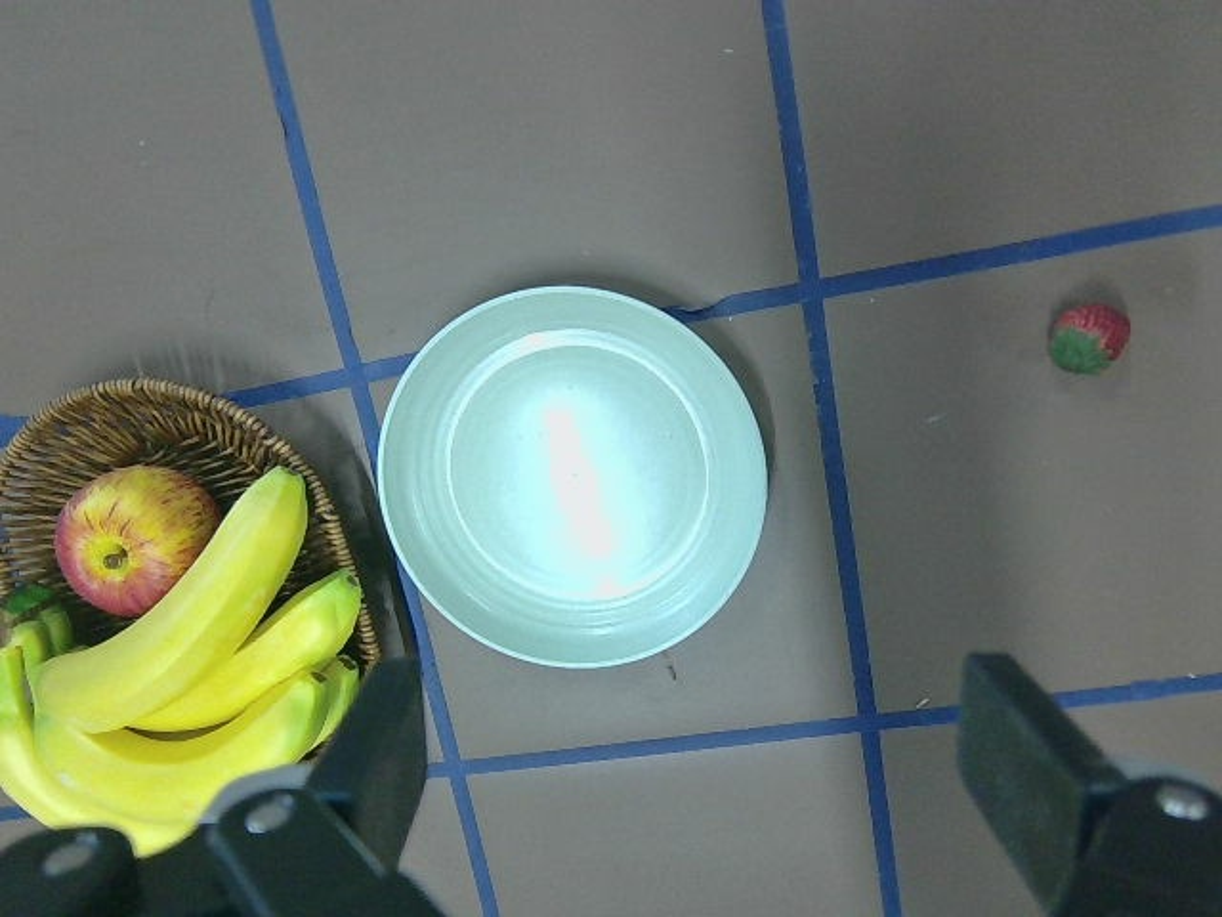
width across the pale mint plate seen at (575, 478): 196 mm.
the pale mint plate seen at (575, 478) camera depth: 462 mm.
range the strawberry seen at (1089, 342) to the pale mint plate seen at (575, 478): 249 mm.
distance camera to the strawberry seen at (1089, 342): 398 mm.
